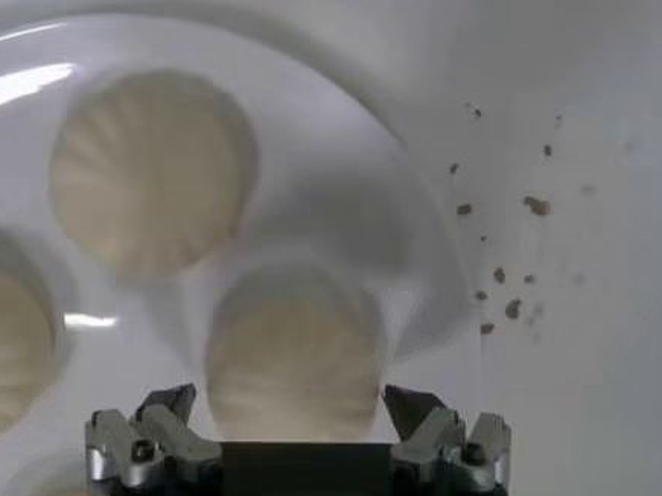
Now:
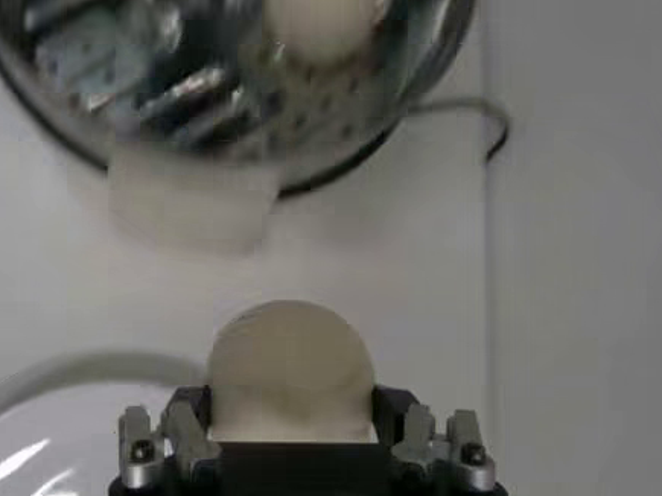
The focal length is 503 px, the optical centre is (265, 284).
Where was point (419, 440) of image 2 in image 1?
on the gripper
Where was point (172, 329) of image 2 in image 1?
out of view
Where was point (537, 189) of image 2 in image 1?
out of view
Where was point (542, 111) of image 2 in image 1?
out of view
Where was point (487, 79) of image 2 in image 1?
out of view
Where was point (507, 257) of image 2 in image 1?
out of view
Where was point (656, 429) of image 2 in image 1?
out of view
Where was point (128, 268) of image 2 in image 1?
out of view
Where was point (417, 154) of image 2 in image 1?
out of view
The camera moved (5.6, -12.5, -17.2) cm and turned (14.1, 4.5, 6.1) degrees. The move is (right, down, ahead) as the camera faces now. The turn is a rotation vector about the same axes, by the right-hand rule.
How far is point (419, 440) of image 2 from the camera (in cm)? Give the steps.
Same point in image 1: it moves with the camera, so can't triangulate
Depth by eye ~ 16.4 cm
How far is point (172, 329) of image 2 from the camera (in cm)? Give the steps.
Same point in image 1: out of view, so can't triangulate
Depth by eye ~ 43.1 cm
